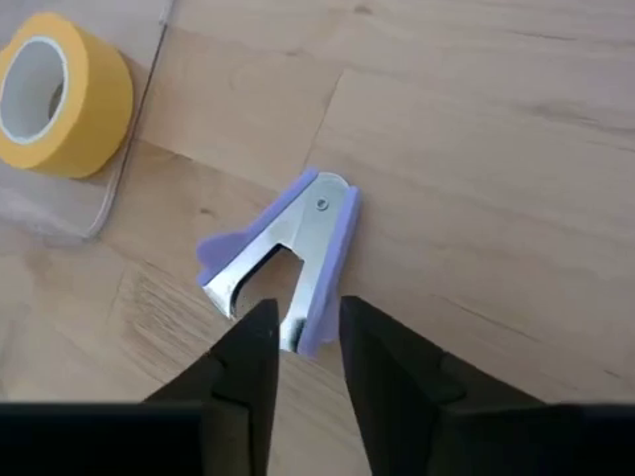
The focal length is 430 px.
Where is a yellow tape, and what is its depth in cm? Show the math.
Position in the image: (57, 65)
Edge pixels: (24, 168), (91, 35)
Span in the image = √((91 − 24)² + (168 − 35)²) = 149 px
Real span ≈ 5.8 cm
Distance from the camera = focal length × real span ÷ span in the image = 430 × 5.8 ÷ 149 = 16.7 cm
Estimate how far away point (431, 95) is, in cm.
12.9
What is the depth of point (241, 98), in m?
0.16
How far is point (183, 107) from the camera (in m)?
0.17
